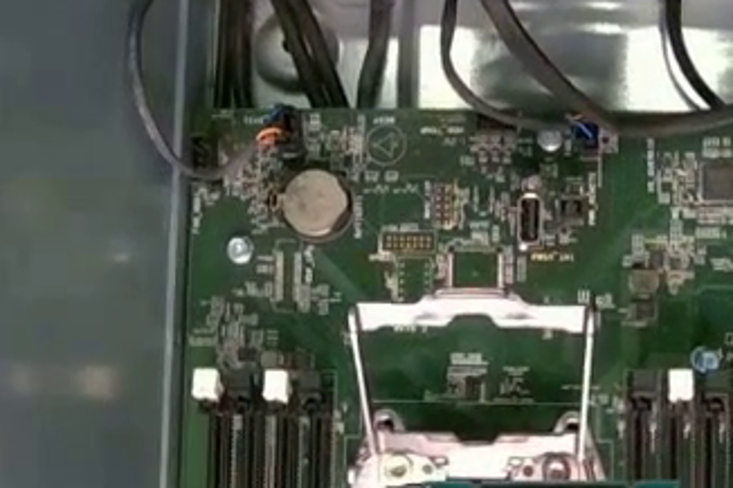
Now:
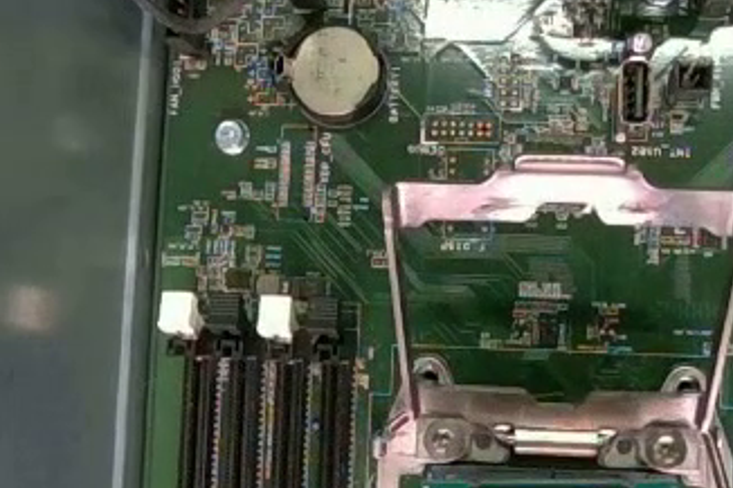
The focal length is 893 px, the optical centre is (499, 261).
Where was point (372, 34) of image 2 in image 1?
[341, 173]
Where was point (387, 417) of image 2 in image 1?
[358, 453]
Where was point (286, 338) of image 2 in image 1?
[283, 400]
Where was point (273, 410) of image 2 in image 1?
[274, 451]
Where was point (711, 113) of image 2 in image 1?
[589, 228]
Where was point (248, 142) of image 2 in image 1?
[251, 253]
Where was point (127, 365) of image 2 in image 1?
[167, 421]
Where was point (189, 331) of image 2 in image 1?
[214, 396]
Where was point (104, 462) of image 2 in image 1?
out of view
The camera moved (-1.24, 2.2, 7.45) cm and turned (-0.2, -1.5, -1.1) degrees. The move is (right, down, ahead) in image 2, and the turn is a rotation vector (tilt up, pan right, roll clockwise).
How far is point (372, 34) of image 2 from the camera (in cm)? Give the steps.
Match in image 1: (341, 173)
Lens distortion: small
Corrected for the turn = (341, 173) rotated by (0.2, 1.5, 1.1) degrees = (367, 167)
Disparity in y = 167 - 34 = 133 px
Pixels from centre = 167 - 261 = -94 px
Depth = (focal length × move down - pixels from centre × move ahead) / disparity = (893 × 2.2 - (-94) × 7.45) / 133 = (1964.6 - (-700.3)) / 133 = 2664.9 / 133 = 20.0 cm
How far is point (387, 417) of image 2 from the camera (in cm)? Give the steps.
Match in image 1: (358, 453)
Lens distortion: small
Corrected for the turn = (358, 453) rotated by (0.2, 1.5, 1.1) degrees = (378, 447)
Disparity in y = 447 - 417 = 30 px
Pixels from centre = 447 - 261 = 186 px
Depth = (focal length × move down - pixels from centre × move ahead) / disparity = (893 × 2.2 - 186 × 7.45) / 30 = (1964.6 - 1385.7) / 30 = 578.9 / 30 = 19.3 cm
